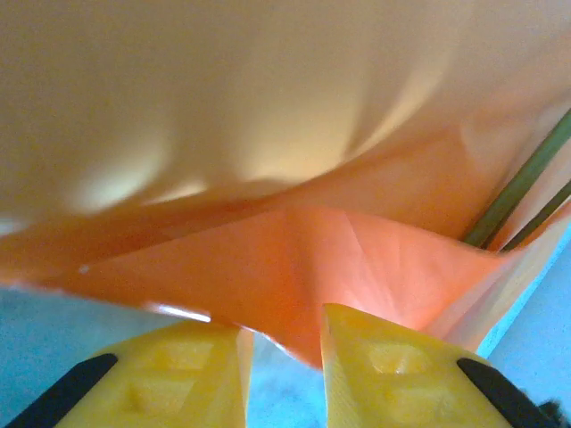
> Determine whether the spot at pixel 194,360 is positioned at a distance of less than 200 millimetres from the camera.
yes
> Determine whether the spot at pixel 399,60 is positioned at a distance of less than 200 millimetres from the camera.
yes
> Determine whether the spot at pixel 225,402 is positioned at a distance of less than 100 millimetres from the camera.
yes
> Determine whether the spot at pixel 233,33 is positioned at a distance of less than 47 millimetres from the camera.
no
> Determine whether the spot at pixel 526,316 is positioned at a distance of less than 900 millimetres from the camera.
yes
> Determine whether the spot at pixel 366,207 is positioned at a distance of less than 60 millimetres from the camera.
no
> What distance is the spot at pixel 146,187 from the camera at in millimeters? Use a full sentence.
The spot at pixel 146,187 sits 67 millimetres from the camera.
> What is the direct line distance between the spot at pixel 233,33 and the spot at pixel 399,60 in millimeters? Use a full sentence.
The distance from the spot at pixel 233,33 to the spot at pixel 399,60 is 51 millimetres.
